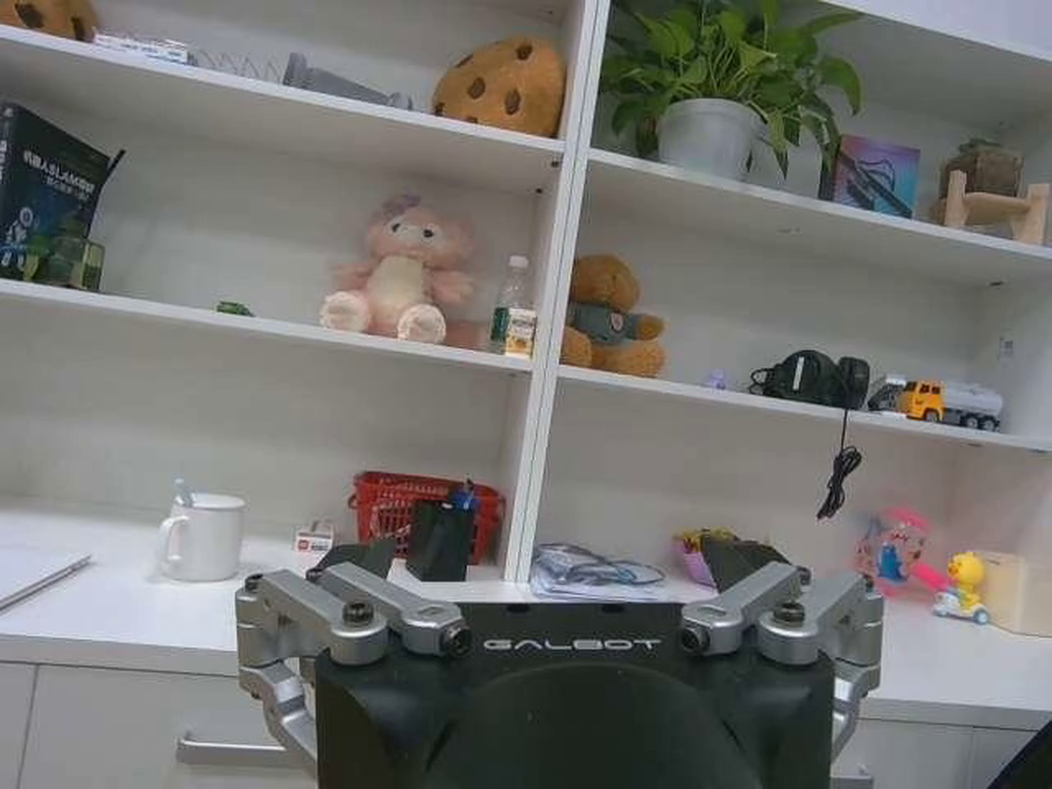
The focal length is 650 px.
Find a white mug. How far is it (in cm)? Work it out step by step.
Position in the image: (206, 536)
Endpoints: (195, 581), (206, 493)
Span in the image = √((206 - 195)² + (581 - 493)²) = 89 px
Real span ≈ 10.9 cm
Distance from the camera = focal length × real span / span in the image = 650 × 10.9 / 89 = 79.6 cm
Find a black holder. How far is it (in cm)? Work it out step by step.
Position in the image: (441, 539)
Endpoints: (409, 538), (470, 546)
Span in the image = √((470 - 409)² + (546 - 538)²) = 62 px
Real span ≈ 9.2 cm
Distance from the camera = focal length × real span / span in the image = 650 × 9.2 / 62 = 96.5 cm
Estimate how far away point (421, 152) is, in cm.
107.0
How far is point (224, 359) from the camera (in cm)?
115.2
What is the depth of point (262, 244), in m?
1.159
